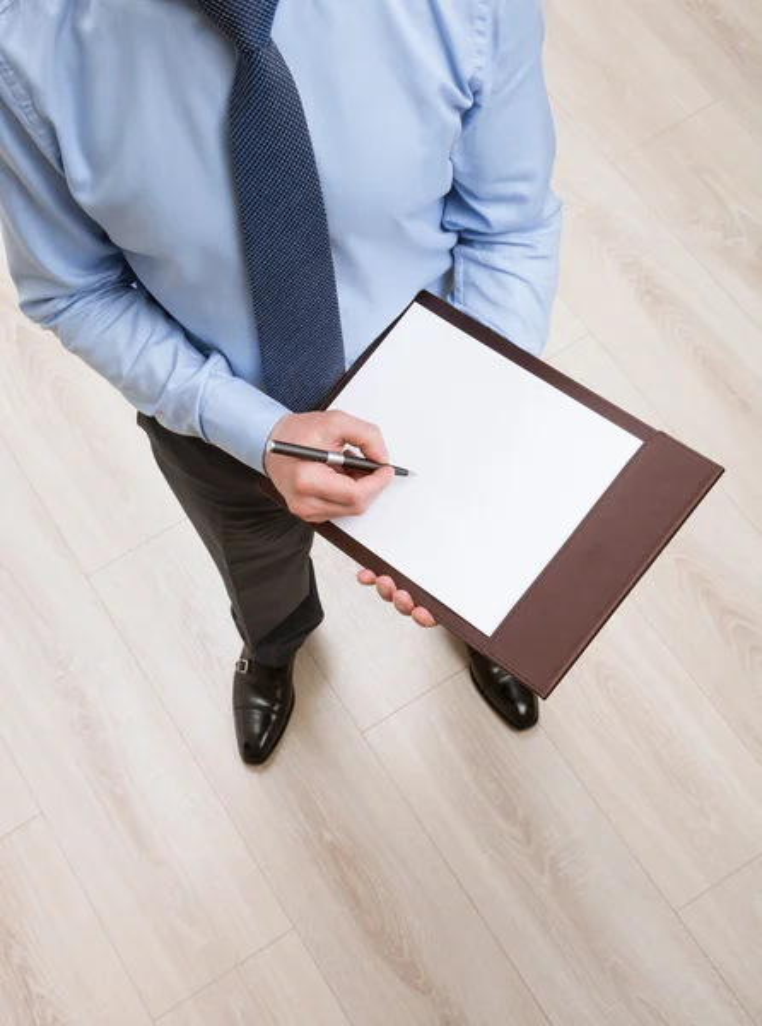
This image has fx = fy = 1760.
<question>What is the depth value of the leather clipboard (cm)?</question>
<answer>Somewhere near 167 centimetres.</answer>
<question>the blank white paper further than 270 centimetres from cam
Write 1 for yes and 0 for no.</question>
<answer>0</answer>
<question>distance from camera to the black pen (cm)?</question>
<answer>165 centimetres.</answer>
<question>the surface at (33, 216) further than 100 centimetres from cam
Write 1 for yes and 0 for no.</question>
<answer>1</answer>
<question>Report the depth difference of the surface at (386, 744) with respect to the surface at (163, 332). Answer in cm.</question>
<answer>Roughly 79 centimetres farther from the camera.</answer>
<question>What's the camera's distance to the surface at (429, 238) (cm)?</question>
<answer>171 centimetres or so.</answer>
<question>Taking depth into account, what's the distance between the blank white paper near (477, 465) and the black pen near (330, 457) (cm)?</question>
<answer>16 centimetres</answer>
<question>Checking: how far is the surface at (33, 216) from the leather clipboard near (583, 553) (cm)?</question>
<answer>roughly 60 centimetres</answer>
